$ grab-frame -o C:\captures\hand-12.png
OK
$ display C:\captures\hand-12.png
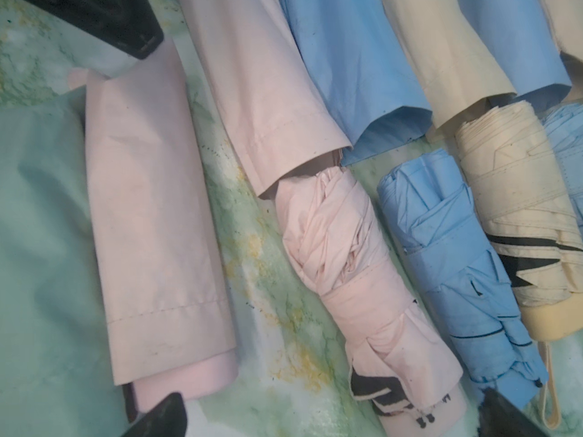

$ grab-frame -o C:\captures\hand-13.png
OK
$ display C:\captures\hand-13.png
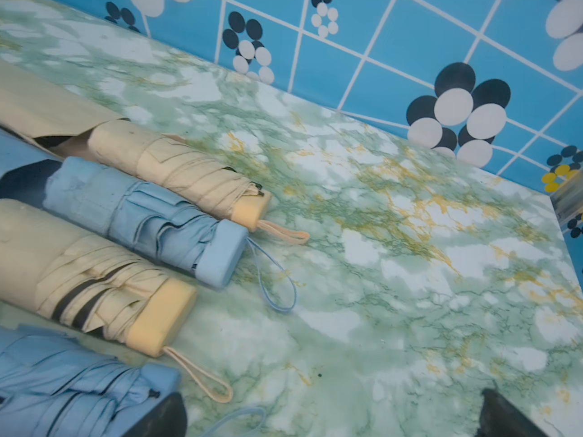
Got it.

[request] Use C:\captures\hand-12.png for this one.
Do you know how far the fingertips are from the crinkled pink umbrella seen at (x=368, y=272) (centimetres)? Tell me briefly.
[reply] 8.4 cm from the fingertips.
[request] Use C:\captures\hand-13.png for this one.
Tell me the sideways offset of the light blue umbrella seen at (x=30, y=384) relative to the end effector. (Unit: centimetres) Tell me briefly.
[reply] Roughly 16.5 cm left.
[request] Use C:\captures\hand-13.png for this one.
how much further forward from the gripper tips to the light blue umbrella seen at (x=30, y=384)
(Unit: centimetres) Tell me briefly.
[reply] About 5.3 cm along the axis.
